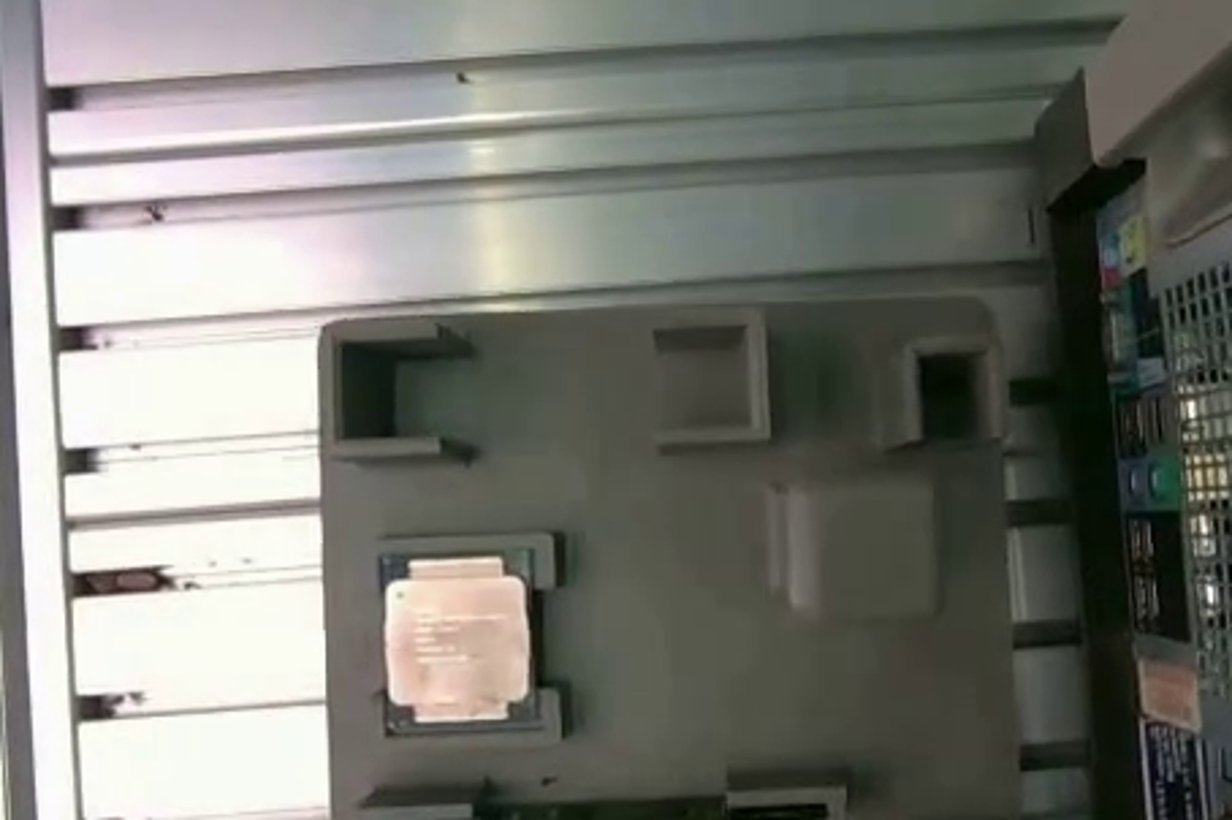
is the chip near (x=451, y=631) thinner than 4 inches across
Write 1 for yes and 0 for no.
1
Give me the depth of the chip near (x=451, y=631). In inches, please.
12.8 inches.
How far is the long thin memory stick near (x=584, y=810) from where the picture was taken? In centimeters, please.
33.5 centimeters.
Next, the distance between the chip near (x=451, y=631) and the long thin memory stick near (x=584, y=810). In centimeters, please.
7.0 centimeters.
